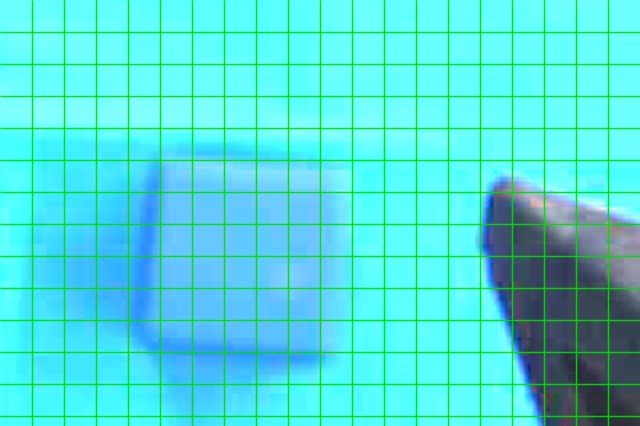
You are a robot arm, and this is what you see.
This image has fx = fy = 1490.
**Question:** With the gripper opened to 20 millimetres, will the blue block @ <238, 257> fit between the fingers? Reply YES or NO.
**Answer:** NO.

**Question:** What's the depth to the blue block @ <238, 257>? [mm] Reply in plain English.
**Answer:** Somewhere near 289 millimetres.

